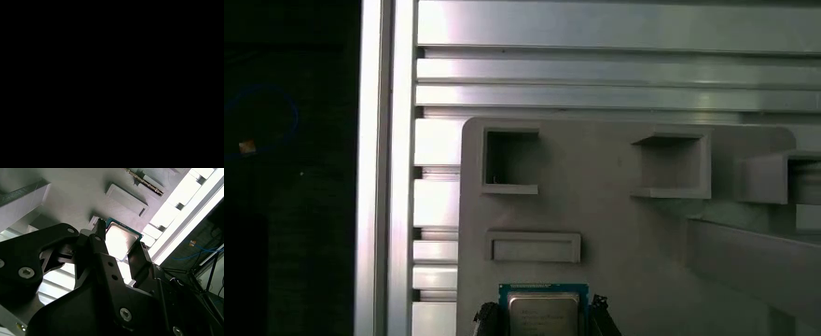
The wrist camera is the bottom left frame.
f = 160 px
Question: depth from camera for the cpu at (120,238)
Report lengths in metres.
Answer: Looks like 0.152 m.

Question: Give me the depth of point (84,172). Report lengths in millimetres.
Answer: Around 190 mm.

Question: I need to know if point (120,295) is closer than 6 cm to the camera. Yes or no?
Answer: no

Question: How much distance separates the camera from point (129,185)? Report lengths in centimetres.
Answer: Depth: 19.9 cm.

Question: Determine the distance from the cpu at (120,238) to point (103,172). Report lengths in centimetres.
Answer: Somewhere around 9.6 cm.

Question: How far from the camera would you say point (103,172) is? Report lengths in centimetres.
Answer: It's 19.0 cm away.

